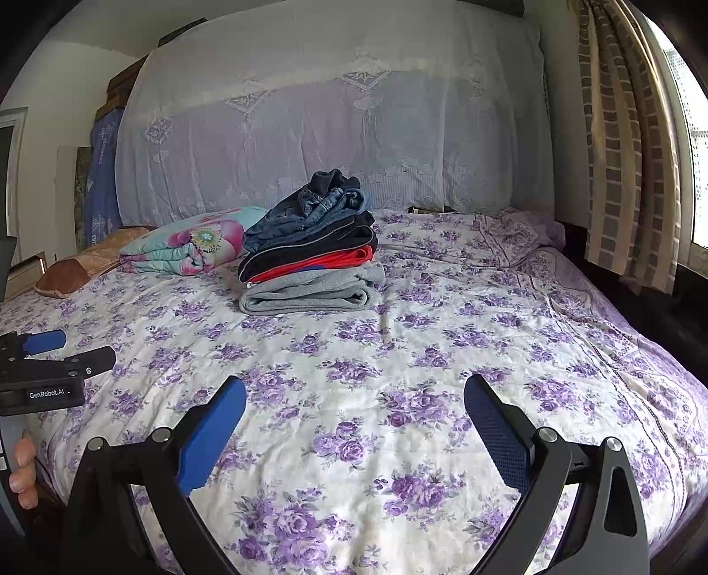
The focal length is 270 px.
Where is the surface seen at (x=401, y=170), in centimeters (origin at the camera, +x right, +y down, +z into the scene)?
(14.7, -42.1, 79.5)

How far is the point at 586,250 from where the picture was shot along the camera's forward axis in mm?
519

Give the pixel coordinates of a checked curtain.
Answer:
(629, 155)

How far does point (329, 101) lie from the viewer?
0.769 metres

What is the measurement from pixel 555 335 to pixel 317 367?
37.2cm

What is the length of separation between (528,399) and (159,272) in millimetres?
856

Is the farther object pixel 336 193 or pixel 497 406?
pixel 336 193

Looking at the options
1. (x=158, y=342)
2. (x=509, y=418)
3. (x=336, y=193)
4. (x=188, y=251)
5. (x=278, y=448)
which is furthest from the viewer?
(x=188, y=251)

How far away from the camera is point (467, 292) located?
0.524 meters

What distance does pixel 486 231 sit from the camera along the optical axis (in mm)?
773

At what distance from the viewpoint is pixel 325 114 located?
78.9 cm

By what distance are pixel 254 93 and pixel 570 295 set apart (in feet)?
3.995

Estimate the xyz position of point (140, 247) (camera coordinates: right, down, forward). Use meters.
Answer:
(-0.663, -0.165, 0.633)

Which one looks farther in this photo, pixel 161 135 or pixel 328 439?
pixel 161 135

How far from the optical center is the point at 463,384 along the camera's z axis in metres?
0.274

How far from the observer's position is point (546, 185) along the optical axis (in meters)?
0.736

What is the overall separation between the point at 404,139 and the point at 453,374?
0.768m

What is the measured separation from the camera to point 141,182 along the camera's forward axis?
0.875 m
